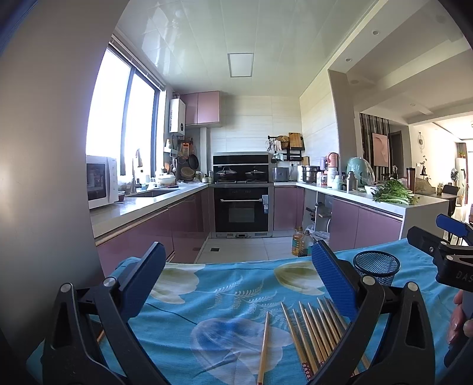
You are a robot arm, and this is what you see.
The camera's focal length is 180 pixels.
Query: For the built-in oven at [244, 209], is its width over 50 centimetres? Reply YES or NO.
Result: YES
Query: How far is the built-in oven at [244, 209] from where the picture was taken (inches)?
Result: 100.3 inches
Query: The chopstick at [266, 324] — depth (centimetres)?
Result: 21.3 centimetres
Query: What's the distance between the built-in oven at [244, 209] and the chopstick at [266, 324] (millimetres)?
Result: 2335 millimetres
